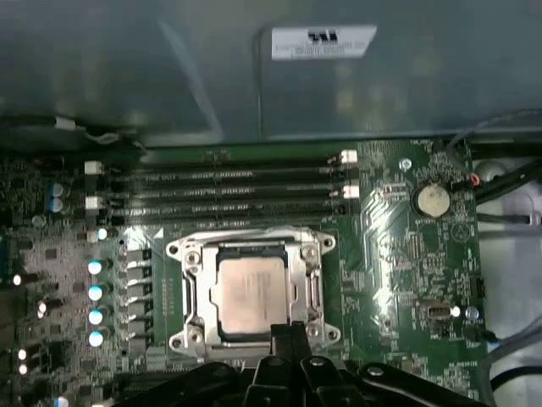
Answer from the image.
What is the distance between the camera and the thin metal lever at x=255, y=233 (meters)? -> 0.20m
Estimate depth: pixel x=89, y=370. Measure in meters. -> 0.20m
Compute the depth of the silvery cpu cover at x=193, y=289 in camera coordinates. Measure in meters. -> 0.20m
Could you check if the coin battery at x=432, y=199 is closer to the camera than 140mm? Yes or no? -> No
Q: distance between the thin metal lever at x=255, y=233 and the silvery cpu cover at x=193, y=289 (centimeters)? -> 5cm
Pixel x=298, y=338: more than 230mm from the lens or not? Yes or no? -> No
